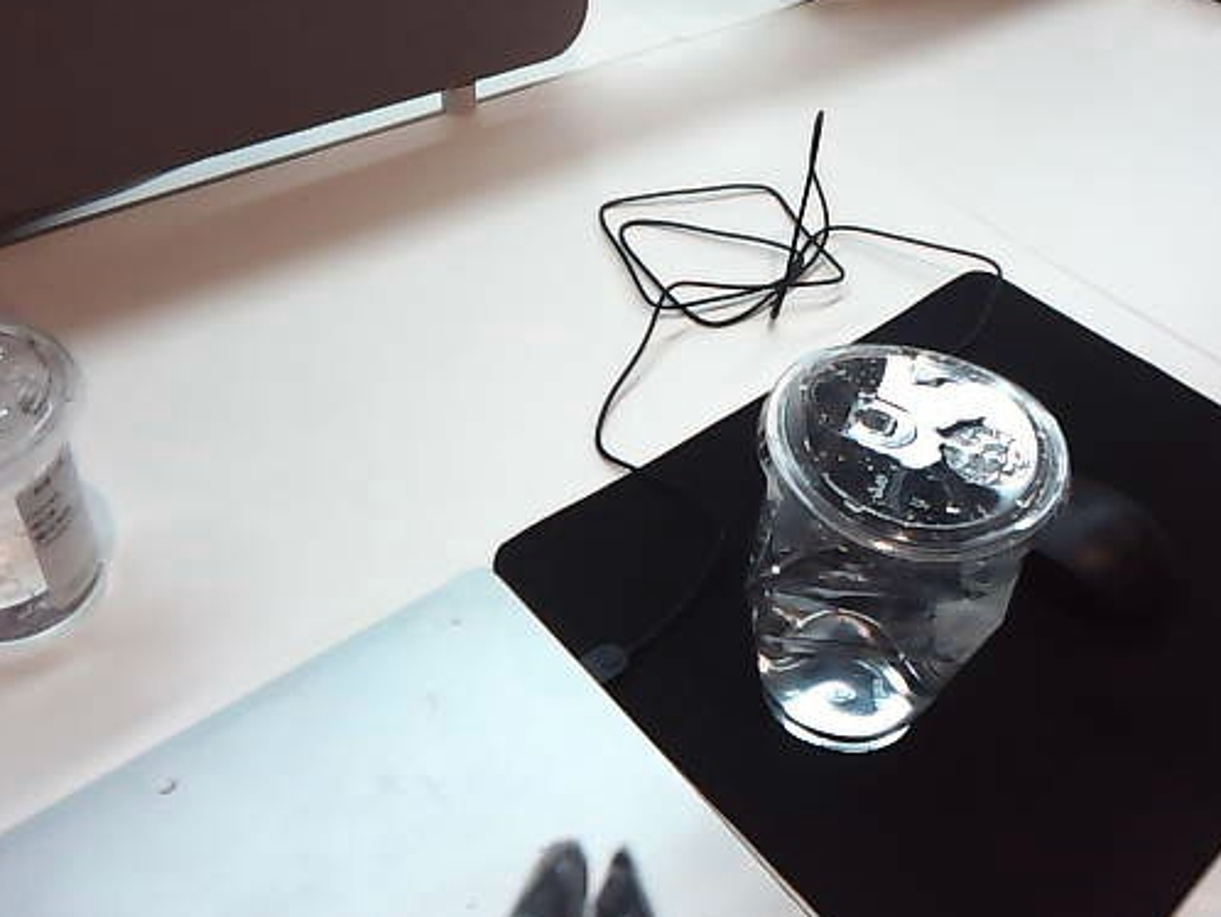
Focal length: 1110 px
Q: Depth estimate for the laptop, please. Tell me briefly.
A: It's roughly 37.6 cm from the lens.
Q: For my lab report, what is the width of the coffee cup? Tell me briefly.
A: roughly 8.6 cm
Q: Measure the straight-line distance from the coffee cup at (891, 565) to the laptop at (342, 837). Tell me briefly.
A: About 20.6 cm.
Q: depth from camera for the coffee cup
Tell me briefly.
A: Close to 34.2 cm.
